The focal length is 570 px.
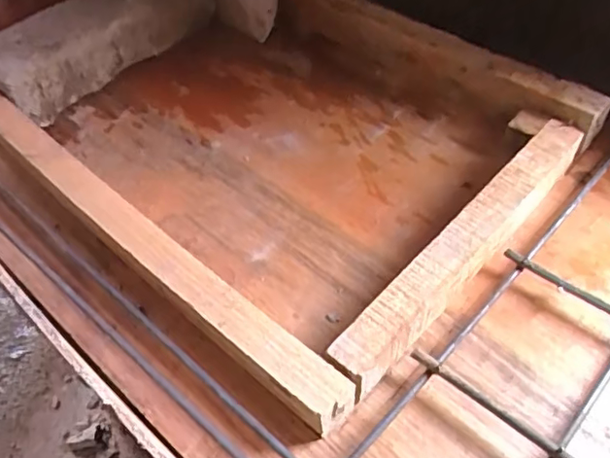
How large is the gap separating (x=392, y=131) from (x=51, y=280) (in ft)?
1.262

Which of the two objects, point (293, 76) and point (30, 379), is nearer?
point (293, 76)

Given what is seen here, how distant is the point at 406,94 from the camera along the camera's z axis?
2.271 feet

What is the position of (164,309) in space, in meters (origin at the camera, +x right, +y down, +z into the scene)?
(-0.131, 0.075, 0.531)

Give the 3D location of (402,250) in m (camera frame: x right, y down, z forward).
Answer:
(0.091, 0.020, 0.537)

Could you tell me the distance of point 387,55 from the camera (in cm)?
70.2

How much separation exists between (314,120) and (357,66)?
113mm

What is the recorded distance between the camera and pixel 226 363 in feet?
1.618

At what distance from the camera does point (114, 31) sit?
27.28 inches

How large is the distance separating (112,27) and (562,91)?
0.513 metres

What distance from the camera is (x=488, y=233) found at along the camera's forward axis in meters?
0.477

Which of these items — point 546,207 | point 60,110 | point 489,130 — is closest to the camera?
point 546,207

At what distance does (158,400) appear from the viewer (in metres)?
0.468

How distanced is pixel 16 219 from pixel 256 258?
0.263 metres

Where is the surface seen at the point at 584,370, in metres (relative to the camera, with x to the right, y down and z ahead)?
(0.221, 0.112, 0.454)

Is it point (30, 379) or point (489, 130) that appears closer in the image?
point (489, 130)

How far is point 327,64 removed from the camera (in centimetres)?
72.2

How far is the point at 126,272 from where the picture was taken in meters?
0.546

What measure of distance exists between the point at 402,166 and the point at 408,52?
16.7cm

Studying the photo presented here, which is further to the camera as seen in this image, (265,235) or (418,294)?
(265,235)

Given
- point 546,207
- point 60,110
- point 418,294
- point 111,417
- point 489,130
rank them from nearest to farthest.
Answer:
point 418,294 → point 546,207 → point 489,130 → point 60,110 → point 111,417

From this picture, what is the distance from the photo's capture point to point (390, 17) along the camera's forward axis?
2.244 feet

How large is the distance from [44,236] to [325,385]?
0.331 m
